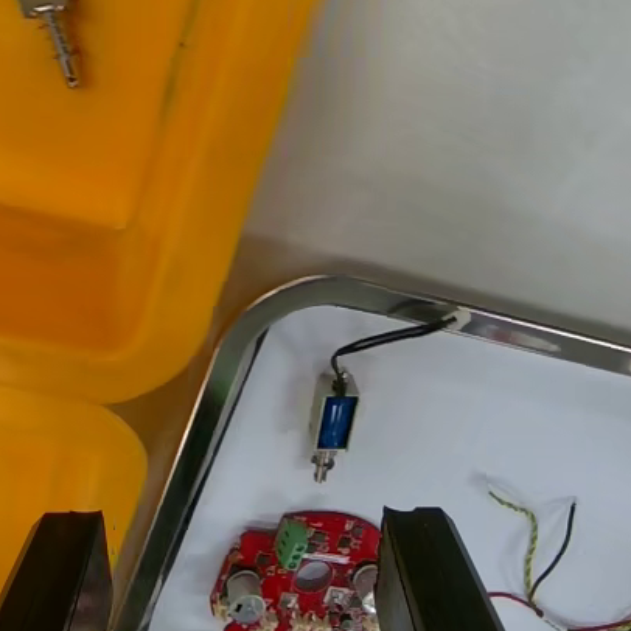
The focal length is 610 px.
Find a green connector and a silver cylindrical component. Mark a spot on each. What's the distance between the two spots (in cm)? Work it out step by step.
Green connector: pixel (289, 541), depth ≈ 27.3 cm
Silver cylindrical component: pixel (246, 600), depth ≈ 27.0 cm
Difference across the image ≈ 3.2 cm
Depth difference = 27.3 − 27.0 = 0.3 cm
Straight-line distance = √(difference across the image² + depth difference²) = √(3.2² + 0.3²) = 3.2 cm
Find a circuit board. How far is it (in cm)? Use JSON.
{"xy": [305, 586], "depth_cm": 29.6}
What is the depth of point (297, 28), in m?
0.126
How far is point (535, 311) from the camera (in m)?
0.252
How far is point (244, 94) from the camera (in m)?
0.131
